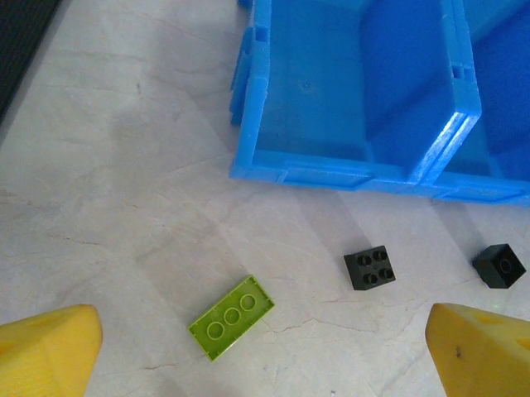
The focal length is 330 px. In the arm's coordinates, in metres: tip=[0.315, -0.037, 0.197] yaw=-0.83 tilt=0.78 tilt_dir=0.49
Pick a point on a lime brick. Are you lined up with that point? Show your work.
Lime brick: pixel (232, 317)
Where the gripper would land if lowered straight down: (209, 308)
Error right in the image: about 0.017 m
Error up in the image: about -0.006 m
Image right, in the arm's axes = (cos(yaw), sin(yaw)) = (cos(-0.83), sin(-0.83)) = (0.675, -0.738)
Image up, in the arm's axes = (-sin(yaw), cos(yaw)) = (0.738, 0.675)
Move = error right * image right + error up * image up = 0.017 * (0.675, -0.738) + (-0.006) * (0.738, 0.675) = (0.007, -0.017) m
Target = tip + move = (0.315, -0.037) + (0.007, -0.017) = (0.322, -0.054) m
Length of the move = sqrt(0.007^2 + (-0.017)^2) = 0.018 m
Lined up (within 0.02 m)? 0.018 < 0.02, so yes
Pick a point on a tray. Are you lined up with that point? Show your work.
Tray: pixel (357, 166)
Where the gripper would land if lowered straight down: (209, 308)
Error right in the image: about 0.107 m
Error up in the image: about 0.105 m
Image right, in the arm's axes = (cos(yaw), sin(yaw)) = (cos(-0.83), sin(-0.83)) = (0.675, -0.738)
Image up, in the arm's axes = (-sin(yaw), cos(yaw)) = (0.738, 0.675)
Move = error right * image right + error up * image up = 0.107 * (0.675, -0.738) + 0.105 * (0.738, 0.675) = (0.150, -0.008) m
Target = tip + move = (0.315, -0.037) + (0.150, -0.008) = (0.465, -0.045) m
Length of the move = sqrt(0.150^2 + (-0.008)^2) = 0.150 m
Lined up (within 0.02 m)? 0.150 >= 0.02, so no
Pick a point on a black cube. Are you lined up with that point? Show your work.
Black cube: pixel (368, 270)
Where the gripper would land if lowered straight down: (209, 308)
Error right in the image: about 0.133 m
Error up in the image: about 0.030 m
Image right, in the arm's axes = (cos(yaw), sin(yaw)) = (cos(-0.83), sin(-0.83)) = (0.675, -0.738)
Image up, in the arm's axes = (-sin(yaw), cos(yaw)) = (0.738, 0.675)
Move = error right * image right + error up * image up = 0.133 * (0.675, -0.738) + 0.030 * (0.738, 0.675) = (0.112, -0.078) m
Target = tip + move = (0.315, -0.037) + (0.112, -0.078) = (0.427, -0.115) m
Length of the move = sqrt(0.112^2 + (-0.078)^2) = 0.136 m
Lined up (within 0.02 m)? 0.136 >= 0.02, so no
